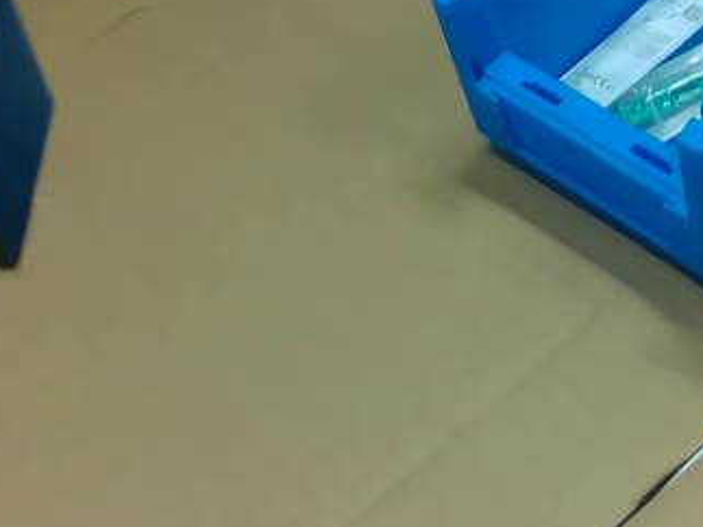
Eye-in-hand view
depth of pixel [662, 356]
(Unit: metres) Roughly 0.525 metres.
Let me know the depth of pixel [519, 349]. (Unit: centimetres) Roughly 53.8 centimetres.
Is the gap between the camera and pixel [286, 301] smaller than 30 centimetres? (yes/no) No.
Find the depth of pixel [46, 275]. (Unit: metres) Roughly 0.608 metres.
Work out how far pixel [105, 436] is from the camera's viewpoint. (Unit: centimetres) Roughly 54.1 centimetres.
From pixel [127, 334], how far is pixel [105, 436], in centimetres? Roughly 5.2 centimetres.
